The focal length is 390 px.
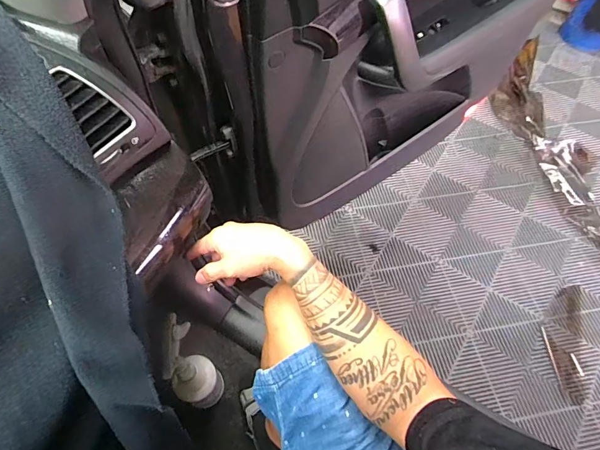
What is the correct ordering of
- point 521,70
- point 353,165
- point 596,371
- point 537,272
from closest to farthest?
point 353,165
point 596,371
point 537,272
point 521,70

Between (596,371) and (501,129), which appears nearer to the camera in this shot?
(596,371)

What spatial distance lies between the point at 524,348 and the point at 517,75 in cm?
160.6

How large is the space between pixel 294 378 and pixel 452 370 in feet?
3.751

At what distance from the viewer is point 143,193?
0.393 metres

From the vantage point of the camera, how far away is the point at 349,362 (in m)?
0.387

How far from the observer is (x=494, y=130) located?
1990 millimetres

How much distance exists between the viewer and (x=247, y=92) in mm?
611

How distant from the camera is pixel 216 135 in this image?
693 millimetres

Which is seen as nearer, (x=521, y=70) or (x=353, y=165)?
(x=353, y=165)

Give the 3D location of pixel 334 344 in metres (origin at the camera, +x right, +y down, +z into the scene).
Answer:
(0.034, 0.120, 0.392)

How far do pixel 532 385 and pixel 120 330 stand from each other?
57.21 inches

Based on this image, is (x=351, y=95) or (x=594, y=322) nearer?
(x=351, y=95)

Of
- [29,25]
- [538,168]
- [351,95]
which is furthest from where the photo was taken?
[538,168]

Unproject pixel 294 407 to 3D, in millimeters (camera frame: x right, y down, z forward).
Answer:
(-7, 201, 427)

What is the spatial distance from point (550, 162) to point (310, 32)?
1.671m

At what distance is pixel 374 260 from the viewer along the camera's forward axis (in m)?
1.577

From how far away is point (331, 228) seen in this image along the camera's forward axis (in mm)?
1627

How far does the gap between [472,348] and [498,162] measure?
37.95 inches

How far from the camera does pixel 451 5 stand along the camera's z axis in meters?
0.872

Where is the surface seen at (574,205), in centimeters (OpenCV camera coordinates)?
(115.3, -8.1, 171.6)

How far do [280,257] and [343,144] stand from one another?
47.6 cm

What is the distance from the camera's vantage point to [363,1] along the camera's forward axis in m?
0.579
